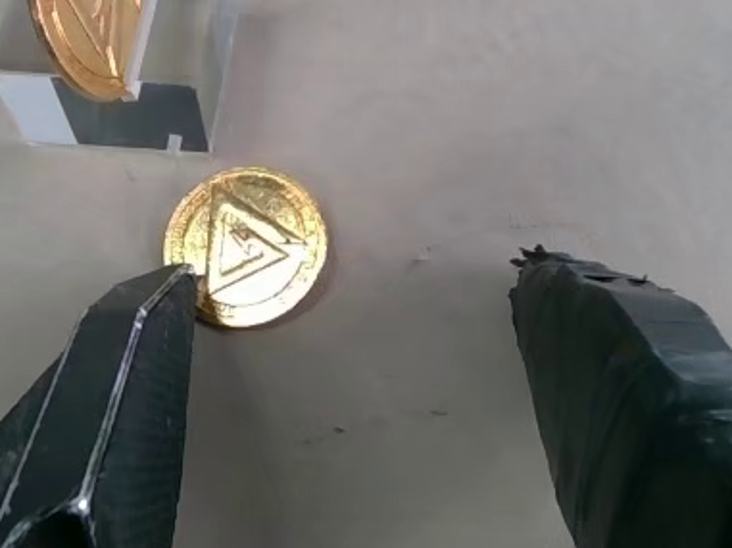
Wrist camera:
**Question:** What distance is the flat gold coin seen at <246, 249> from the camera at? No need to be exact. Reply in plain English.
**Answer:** The flat gold coin seen at <246, 249> appears at a camera distance of 10 centimetres.

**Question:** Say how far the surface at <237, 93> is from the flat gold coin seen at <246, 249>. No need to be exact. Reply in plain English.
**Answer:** The 3D distance between the surface at <237, 93> and the flat gold coin seen at <246, 249> comes to 3 centimetres.

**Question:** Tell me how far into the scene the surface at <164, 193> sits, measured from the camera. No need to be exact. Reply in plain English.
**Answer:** From the lens, the surface at <164, 193> is about 11 centimetres away.

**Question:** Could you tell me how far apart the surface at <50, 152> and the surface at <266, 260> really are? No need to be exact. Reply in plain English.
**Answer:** A string stretched from the surface at <50, 152> to the surface at <266, 260> would measure 4 centimetres.

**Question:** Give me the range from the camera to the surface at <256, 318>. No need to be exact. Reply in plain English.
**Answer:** In this image, the depth of the surface at <256, 318> is roughly 10 centimetres.

